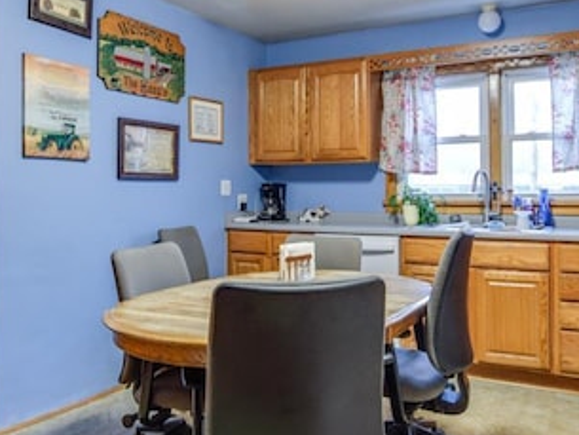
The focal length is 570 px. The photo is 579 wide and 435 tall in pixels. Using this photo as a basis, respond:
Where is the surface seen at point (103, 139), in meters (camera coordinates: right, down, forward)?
(-1.06, -0.45, 3.24)

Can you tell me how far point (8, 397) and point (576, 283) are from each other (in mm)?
3003

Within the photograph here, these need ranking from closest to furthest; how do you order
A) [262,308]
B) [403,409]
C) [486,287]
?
[262,308], [403,409], [486,287]

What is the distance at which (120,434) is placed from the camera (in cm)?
275

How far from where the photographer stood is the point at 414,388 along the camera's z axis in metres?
2.00

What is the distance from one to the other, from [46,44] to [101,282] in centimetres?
132

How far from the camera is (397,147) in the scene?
13.5ft

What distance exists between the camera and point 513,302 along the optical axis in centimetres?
332

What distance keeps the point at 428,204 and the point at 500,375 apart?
118cm

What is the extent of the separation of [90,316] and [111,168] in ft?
2.77

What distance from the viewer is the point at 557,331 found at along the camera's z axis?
3.22m

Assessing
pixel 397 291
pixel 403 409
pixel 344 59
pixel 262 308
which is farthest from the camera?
pixel 344 59

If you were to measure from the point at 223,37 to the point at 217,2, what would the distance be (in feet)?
1.86

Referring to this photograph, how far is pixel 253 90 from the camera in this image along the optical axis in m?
4.47

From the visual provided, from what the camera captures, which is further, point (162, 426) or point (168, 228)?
point (168, 228)

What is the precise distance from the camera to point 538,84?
3.78 metres

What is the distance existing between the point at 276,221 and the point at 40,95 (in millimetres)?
2038

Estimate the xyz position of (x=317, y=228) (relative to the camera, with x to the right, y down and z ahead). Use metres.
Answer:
(0.20, 0.07, 3.97)

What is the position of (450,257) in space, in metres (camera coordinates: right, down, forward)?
(0.58, 0.14, 2.04)

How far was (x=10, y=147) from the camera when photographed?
2.73m

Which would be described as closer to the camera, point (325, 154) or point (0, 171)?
point (0, 171)

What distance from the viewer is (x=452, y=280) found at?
80.8 inches
